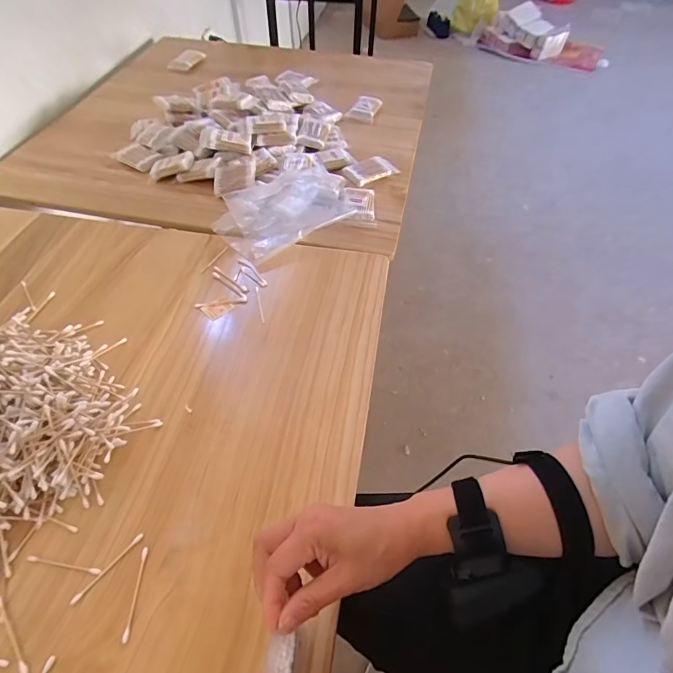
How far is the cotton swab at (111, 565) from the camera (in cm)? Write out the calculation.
Endpoints: (69, 605), (143, 533)
True span: about 9.3 cm
Span in pixels = sqrt((143 - 69)^2 + (605 - 533)^2) = 103 px
Focal length: about 420 px
Depth = focal length * true span / span in pixels = 420 * 9.3 / 103 = 37.9 cm
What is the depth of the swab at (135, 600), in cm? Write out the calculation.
Endpoints: (147, 545), (124, 645)
True span: about 9.0 cm
Span in pixels = sqrt((147 - 124)^2 + (645 - 545)^2) = 103 px
Depth = focal length * true span / span in pixels = 420 * 9.0 / 103 = 36.7 cm
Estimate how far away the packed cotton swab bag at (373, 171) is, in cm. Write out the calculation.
Endpoints: (341, 172), (399, 170)
True span: about 11.3 cm
Span in pixels = sqrt((399 - 341)^2 + (172 - 170)^2) = 58 px
Depth = focal length * true span / span in pixels = 420 * 11.3 / 58 = 81.8 cm
